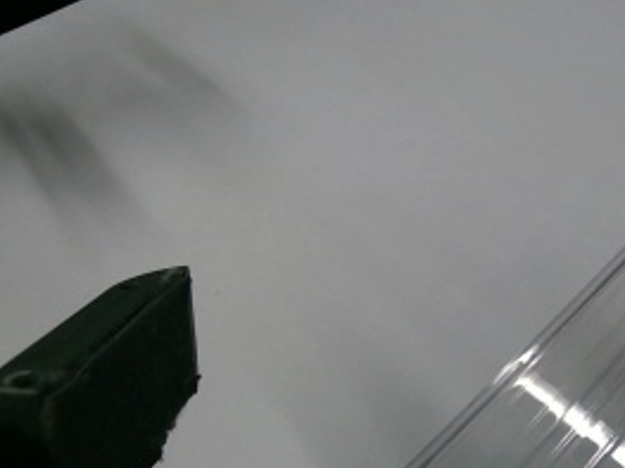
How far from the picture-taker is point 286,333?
22.1cm

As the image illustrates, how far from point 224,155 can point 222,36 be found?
0.462 ft

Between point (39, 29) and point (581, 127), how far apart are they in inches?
19.02

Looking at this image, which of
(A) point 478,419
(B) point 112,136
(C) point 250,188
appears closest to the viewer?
(A) point 478,419

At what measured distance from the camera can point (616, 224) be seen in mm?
204

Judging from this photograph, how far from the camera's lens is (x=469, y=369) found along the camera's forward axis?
0.609ft

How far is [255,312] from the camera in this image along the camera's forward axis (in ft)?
0.764

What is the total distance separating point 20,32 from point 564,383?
21.66 inches

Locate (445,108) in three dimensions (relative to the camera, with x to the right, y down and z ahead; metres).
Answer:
(0.074, -0.070, 0.281)

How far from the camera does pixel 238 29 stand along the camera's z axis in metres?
0.406

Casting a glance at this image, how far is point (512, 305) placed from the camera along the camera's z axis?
196 millimetres

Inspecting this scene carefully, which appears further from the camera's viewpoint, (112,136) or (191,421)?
(112,136)

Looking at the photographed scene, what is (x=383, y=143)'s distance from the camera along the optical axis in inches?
10.92

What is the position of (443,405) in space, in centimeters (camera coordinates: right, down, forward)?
(4.7, 6.2, 18.1)

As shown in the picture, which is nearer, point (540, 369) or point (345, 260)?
point (540, 369)

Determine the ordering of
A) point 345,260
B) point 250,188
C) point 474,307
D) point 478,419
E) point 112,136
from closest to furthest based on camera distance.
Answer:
1. point 478,419
2. point 474,307
3. point 345,260
4. point 250,188
5. point 112,136

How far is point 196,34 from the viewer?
1.375 feet

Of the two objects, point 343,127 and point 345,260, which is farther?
point 343,127

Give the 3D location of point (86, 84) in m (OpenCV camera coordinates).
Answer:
(-0.167, -0.112, 0.416)

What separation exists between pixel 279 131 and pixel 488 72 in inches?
4.99

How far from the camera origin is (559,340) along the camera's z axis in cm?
18.1

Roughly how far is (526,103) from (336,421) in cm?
19.1

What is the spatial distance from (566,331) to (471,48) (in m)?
0.197
